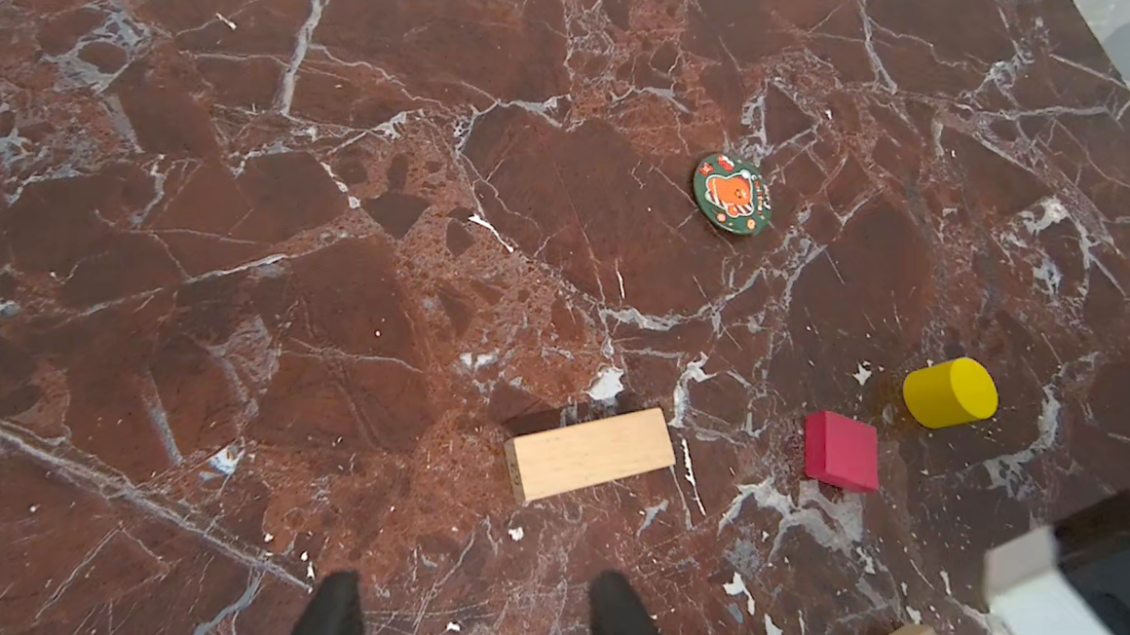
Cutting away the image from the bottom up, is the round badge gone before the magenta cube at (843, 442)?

no

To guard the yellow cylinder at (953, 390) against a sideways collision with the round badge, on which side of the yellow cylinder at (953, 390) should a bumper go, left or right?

left

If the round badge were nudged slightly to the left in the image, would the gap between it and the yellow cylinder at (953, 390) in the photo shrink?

no

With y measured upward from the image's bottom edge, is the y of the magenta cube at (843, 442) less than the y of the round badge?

yes

